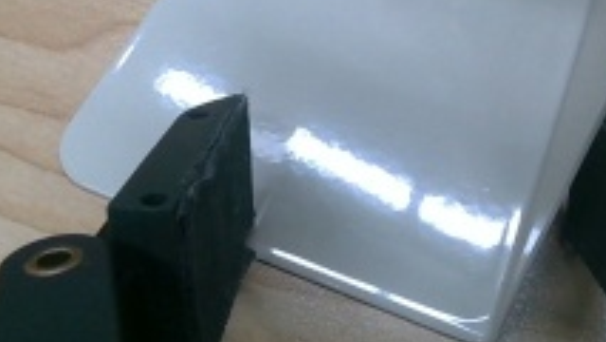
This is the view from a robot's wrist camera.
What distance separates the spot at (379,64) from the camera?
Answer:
4.8 inches
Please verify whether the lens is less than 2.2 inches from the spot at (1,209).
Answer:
No
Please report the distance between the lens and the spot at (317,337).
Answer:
4.0 inches
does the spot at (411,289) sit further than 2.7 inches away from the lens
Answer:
Yes
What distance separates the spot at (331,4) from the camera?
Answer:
5.1 inches
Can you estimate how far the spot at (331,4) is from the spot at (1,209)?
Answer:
2.9 inches
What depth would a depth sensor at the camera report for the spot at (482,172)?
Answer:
4.3 inches
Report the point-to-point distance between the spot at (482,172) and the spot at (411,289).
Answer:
1.0 inches
